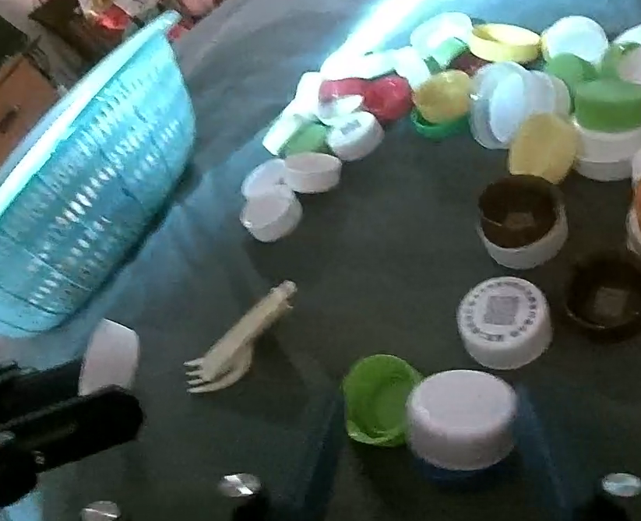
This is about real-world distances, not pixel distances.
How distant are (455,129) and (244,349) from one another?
5.57 inches

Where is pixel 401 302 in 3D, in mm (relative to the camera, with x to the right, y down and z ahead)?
(31, 16, 179)

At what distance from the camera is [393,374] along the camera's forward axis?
0.154 metres

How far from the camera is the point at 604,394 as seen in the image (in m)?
0.115

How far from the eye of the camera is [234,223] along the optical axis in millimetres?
276

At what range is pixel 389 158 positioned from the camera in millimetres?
236

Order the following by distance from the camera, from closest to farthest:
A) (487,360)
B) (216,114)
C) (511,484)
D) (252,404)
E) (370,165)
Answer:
(511,484) < (487,360) < (252,404) < (370,165) < (216,114)

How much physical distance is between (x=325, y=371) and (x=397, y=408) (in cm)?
3.8

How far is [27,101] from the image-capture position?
1143mm

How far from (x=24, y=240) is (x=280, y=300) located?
0.188 meters

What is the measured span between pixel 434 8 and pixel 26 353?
44.6 cm

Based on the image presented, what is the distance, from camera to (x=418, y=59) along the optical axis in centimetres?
24.5

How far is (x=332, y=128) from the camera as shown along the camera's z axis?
0.264 m

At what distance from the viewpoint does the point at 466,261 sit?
173 mm

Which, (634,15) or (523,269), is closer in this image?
(523,269)

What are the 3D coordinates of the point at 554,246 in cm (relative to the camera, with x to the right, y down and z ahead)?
(7.9, -0.5, 14.9)

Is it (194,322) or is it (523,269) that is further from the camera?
(194,322)

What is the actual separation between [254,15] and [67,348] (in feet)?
1.788

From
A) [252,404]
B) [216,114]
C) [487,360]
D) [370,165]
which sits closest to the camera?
[487,360]

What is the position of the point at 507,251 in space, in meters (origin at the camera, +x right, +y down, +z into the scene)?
(0.063, -0.003, 0.154)

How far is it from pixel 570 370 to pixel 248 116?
32.2 cm

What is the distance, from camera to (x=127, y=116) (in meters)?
0.294

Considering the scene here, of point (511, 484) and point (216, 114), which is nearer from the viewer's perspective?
point (511, 484)
